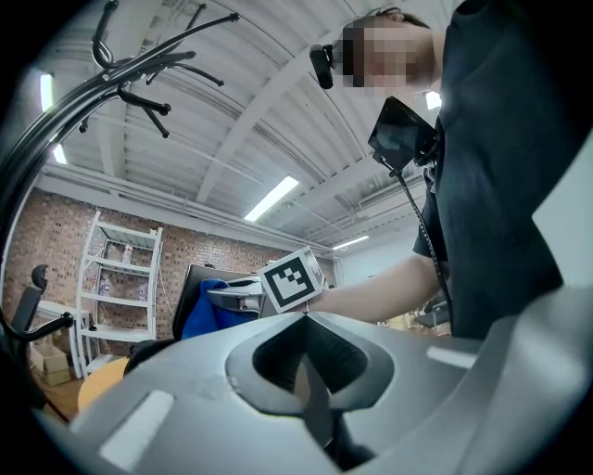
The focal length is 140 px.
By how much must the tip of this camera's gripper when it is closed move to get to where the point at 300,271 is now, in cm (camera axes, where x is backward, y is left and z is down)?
(-6.6, 0.6, -1.5)

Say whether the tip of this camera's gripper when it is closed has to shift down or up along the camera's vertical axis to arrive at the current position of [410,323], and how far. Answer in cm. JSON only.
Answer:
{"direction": "down", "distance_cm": 162.8}

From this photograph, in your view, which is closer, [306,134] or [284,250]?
[306,134]

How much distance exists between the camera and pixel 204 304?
203 millimetres

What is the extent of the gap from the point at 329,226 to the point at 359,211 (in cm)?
101.8

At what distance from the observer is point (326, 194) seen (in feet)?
8.108

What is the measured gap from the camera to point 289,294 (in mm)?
172

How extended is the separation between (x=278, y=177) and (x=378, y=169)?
5.440 feet

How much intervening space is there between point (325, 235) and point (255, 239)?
2020mm

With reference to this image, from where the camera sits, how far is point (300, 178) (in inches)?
93.63

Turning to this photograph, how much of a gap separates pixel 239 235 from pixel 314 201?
71.66 inches

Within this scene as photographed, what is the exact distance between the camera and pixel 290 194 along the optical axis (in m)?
2.729

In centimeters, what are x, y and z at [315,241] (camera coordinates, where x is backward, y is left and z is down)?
(-441.0, -51.0, 2.1)

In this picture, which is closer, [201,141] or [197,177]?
[201,141]

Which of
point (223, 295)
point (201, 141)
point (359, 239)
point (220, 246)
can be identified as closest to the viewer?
point (223, 295)

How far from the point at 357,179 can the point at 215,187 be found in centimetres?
247.9

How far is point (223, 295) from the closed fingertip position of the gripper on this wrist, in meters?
0.154

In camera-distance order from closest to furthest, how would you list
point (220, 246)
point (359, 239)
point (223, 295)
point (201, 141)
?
1. point (223, 295)
2. point (201, 141)
3. point (220, 246)
4. point (359, 239)

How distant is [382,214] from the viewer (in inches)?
128.02

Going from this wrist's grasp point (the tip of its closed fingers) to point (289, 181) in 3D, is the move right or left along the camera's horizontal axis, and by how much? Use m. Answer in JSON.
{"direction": "left", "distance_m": 0.129}

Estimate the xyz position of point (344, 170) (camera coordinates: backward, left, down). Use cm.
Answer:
(-224.2, -78.6, -124.6)

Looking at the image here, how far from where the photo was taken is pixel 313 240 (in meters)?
4.351

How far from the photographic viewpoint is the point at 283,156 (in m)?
1.907

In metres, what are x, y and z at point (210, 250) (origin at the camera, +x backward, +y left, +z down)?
(-2.494, 1.753, 0.196)

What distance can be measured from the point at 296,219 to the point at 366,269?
288.2cm

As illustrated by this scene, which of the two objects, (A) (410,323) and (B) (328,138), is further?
(A) (410,323)

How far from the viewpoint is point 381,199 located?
2.585 m
